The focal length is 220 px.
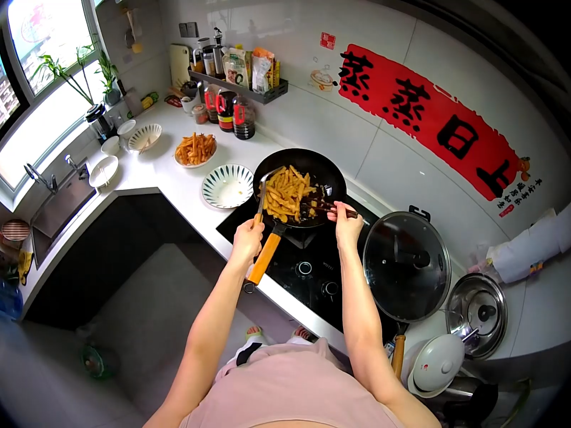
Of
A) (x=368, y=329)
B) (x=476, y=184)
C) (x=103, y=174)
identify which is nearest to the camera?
(x=368, y=329)

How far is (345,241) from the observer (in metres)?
0.491

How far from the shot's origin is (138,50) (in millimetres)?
775

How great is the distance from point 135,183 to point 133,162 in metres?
0.140

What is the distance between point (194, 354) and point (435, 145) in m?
0.784

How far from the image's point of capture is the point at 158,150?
0.918 meters

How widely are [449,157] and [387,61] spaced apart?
1.066ft

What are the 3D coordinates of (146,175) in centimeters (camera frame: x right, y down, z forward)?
(-64.9, -18.1, 87.5)

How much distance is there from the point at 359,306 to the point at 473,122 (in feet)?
1.792

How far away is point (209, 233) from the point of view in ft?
2.476

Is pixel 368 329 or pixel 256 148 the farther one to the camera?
pixel 256 148

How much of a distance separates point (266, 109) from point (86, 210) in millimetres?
1052

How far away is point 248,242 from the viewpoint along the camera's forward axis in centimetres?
44.1

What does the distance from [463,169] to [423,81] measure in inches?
10.93

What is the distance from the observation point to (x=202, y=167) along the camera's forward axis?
0.892 metres

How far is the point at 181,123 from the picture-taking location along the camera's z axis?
1.030 metres

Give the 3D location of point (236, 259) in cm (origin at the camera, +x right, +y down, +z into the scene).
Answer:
(-9.6, 9.0, 42.2)

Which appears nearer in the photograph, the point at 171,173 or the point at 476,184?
the point at 476,184

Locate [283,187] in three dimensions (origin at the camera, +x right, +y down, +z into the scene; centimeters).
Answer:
(-0.6, -8.5, 71.2)

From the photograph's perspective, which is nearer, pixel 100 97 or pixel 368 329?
pixel 368 329

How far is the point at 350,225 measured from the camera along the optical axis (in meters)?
0.499

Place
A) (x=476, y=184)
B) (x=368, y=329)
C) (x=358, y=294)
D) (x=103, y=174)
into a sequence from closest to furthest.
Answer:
(x=368, y=329), (x=358, y=294), (x=476, y=184), (x=103, y=174)

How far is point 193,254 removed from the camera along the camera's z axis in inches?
58.18
